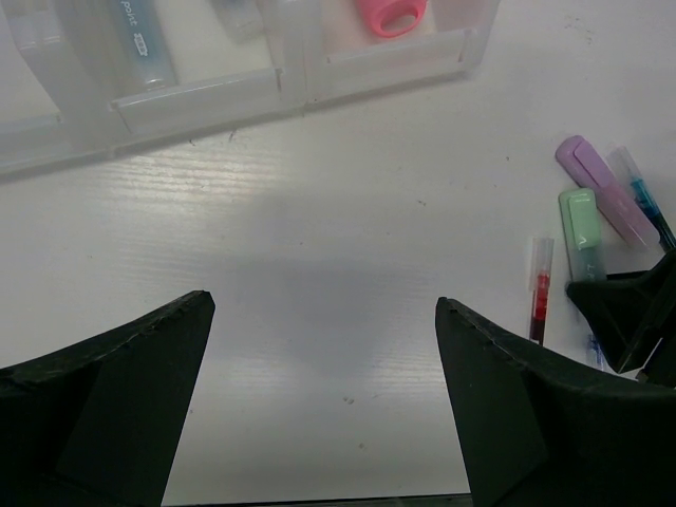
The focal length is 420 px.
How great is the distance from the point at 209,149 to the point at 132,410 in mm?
215

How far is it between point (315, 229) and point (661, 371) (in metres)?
0.233

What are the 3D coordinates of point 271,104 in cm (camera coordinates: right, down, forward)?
(-4.0, -9.3, 25.2)

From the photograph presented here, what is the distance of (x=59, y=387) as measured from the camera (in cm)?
7.0

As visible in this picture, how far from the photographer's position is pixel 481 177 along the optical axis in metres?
0.315

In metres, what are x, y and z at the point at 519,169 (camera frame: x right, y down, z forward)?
(0.140, -0.068, 0.319)

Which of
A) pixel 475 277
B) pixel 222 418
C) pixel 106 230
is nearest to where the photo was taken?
pixel 106 230

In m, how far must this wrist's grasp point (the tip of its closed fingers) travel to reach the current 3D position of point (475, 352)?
0.061

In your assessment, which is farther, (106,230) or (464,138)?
(464,138)

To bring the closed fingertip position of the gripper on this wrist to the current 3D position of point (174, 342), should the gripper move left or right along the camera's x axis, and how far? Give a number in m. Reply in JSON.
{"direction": "left", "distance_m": 0.041}

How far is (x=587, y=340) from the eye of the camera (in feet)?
1.149

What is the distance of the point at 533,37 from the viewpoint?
309mm

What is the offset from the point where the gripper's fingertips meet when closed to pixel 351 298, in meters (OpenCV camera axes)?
(0.016, 0.014, 0.158)

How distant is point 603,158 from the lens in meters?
0.332

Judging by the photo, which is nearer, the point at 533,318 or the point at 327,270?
the point at 327,270

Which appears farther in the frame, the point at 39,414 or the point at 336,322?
the point at 336,322

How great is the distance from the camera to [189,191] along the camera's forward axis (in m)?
0.278

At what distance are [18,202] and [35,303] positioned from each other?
66 mm

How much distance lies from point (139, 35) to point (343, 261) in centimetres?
19.2

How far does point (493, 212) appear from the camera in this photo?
320 millimetres

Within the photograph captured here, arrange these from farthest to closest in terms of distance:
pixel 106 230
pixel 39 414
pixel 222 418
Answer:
pixel 222 418, pixel 106 230, pixel 39 414

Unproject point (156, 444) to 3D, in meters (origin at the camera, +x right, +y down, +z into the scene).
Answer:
(-0.047, 0.049, 0.108)

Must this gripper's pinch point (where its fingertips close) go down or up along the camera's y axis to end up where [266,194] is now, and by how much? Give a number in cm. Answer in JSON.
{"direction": "up", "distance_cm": 6.0}

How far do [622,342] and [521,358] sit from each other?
0.247m

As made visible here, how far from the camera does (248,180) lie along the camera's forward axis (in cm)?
28.4

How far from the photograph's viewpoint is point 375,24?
26.1 cm

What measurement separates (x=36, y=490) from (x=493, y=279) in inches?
12.26
